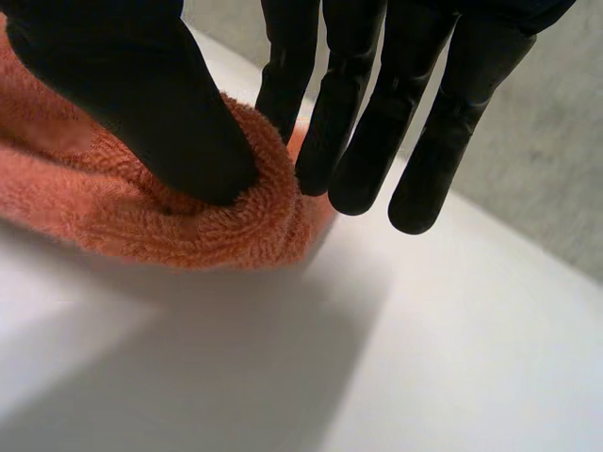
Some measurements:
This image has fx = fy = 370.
- Between the surface at (230, 27) and the surface at (583, 172), how far is it?
[a] 29 cm
[b] 62 cm
- [b] 62 cm
- Between the surface at (456, 211) and the surface at (580, 38), how far is it?
[a] 14 cm
[b] 27 cm
- [b] 27 cm
- Between the surface at (593, 301) and the surface at (498, 208), how far is it?
[a] 17 cm
[b] 25 cm
[c] 52 cm
[d] 36 cm
- [a] 17 cm
- Which of the surface at (230, 27) and the surface at (456, 211) is at the greater distance from the camera?
[a] the surface at (230, 27)
[b] the surface at (456, 211)
- [a] the surface at (230, 27)
- what depth is the surface at (498, 208) at
[a] 16 cm
[b] 106 cm
[c] 30 cm
[d] 57 cm
- [d] 57 cm
- Tell me how far into the scene the surface at (583, 172) sits, measured from the camera.
[a] 33 cm
[b] 78 cm
[c] 22 cm
[d] 51 cm
- [d] 51 cm
- At what distance from the camera does the surface at (593, 301) appear?
[a] 25 cm
[b] 46 cm
- [b] 46 cm
- How far is the surface at (580, 38) from where the picture was taken?
[a] 219 cm
[b] 131 cm
[c] 79 cm
[d] 47 cm
- [d] 47 cm
